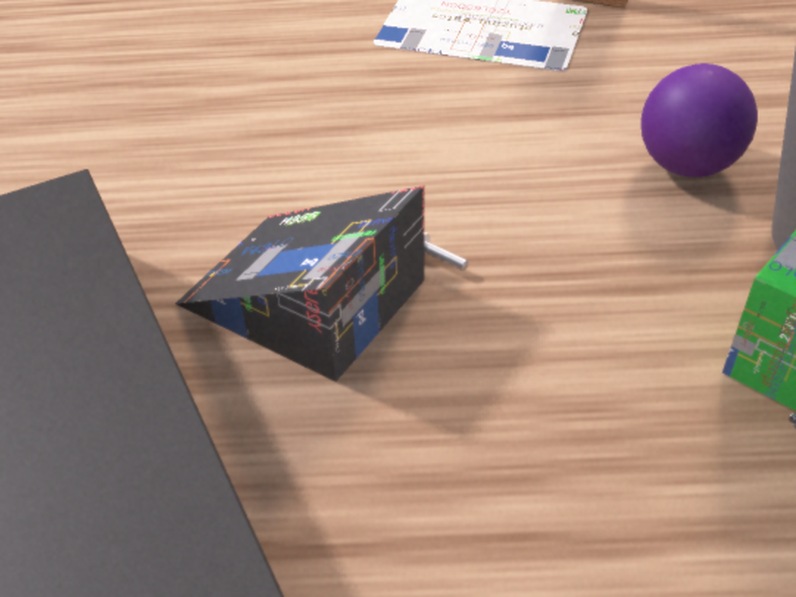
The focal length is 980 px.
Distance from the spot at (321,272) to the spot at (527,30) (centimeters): 21
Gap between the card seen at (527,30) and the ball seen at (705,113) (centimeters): 6
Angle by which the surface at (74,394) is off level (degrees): 0
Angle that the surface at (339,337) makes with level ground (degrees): 90
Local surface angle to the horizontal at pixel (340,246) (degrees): 32
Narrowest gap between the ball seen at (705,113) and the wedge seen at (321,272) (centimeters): 10
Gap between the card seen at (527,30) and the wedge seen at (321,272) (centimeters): 12
